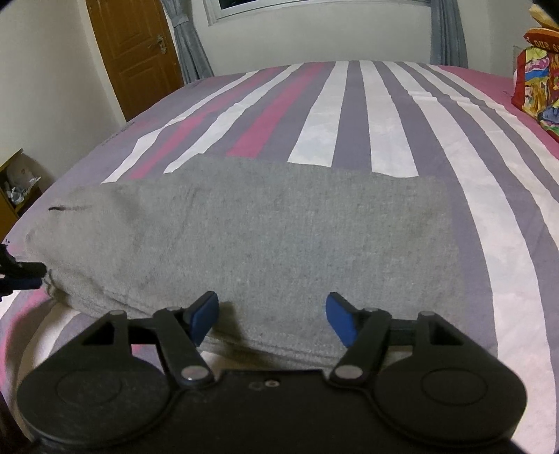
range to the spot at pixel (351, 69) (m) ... 0.75
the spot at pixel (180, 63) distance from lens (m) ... 1.55
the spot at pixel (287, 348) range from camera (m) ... 0.13
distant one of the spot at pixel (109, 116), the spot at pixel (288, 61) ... spot at pixel (109, 116)
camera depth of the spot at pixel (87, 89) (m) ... 1.67
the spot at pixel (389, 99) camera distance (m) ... 0.45
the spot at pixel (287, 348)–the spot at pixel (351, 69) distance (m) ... 0.94
